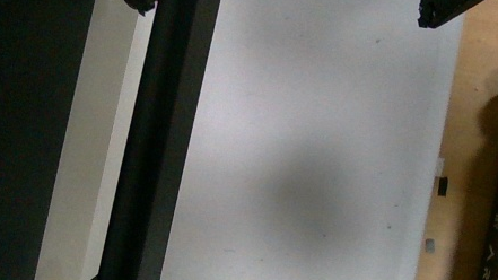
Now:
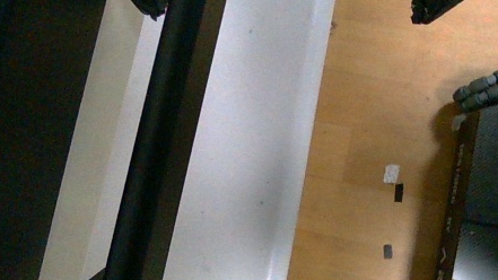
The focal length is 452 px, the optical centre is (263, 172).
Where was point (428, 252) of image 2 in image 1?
[472, 248]
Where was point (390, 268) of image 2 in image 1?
[431, 262]
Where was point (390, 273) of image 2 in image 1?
[431, 268]
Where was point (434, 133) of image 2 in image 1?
[481, 126]
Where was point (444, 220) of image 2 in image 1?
[490, 216]
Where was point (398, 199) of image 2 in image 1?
[441, 193]
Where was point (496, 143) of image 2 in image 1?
out of view
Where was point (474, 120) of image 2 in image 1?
out of view
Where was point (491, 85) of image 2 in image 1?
out of view
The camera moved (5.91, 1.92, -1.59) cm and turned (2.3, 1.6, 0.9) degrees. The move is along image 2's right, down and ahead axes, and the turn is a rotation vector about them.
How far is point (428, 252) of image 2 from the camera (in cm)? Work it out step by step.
Match in image 1: (472, 248)
Lens distortion: small
Without the rotation = (472, 248) rotated by (-2.3, -1.6, -0.9) degrees = (460, 263)
Shift in x = 460 - 428 = 32 px
Pixels from centre = 460 - 263 = 197 px
Depth = (focal length * move right - pixels from centre * move ahead) / shift = (452 * 5.91 - 197 * (-1.59)) / 32 = (2671.32 - (-313.23)) / 32 = 2984.55 / 32 = 93.3 cm
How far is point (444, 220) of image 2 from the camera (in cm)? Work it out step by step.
Match in image 1: (490, 216)
Lens distortion: small
Without the rotation = (490, 216) rotated by (-2.3, -1.6, -0.9) degrees = (476, 230)
Shift in x = 476 - 444 = 32 px
Pixels from centre = 476 - 263 = 213 px
Depth = (focal length * move right - pixels from centre * move ahead) / shift = (452 * 5.91 - 213 * (-1.59)) / 32 = (2671.32 - (-338.67)) / 32 = 3009.99 / 32 = 94.1 cm
